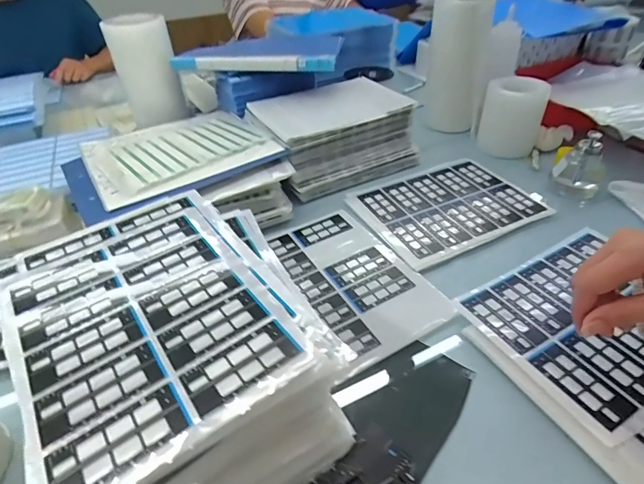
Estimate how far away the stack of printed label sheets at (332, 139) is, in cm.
77.1
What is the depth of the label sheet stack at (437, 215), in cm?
67.1
